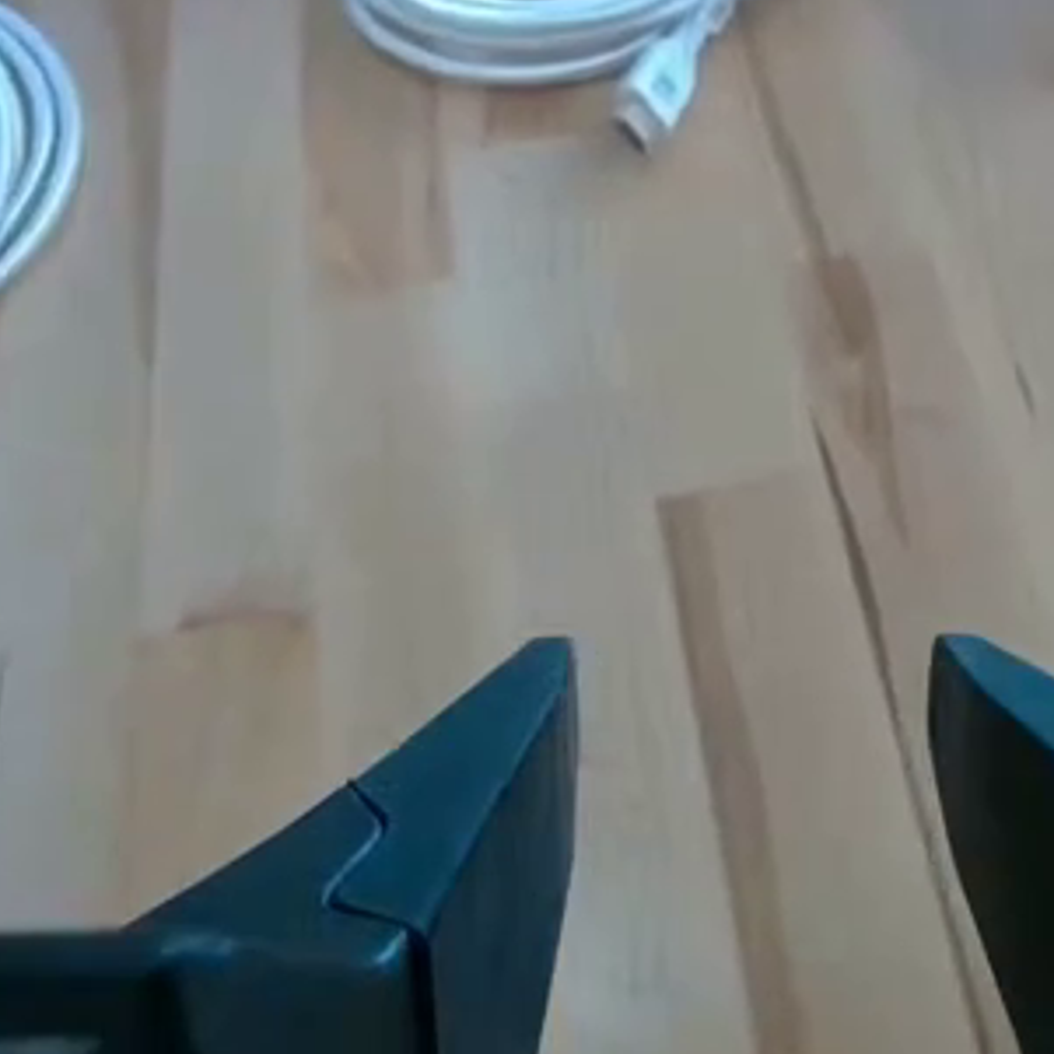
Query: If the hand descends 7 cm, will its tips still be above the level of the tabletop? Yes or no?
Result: yes
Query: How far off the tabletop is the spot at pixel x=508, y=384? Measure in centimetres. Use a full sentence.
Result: The spot at pixel x=508, y=384 is 0 cm above the tabletop.
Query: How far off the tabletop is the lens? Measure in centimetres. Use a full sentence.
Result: The lens's height over the tabletop is 25 cm.
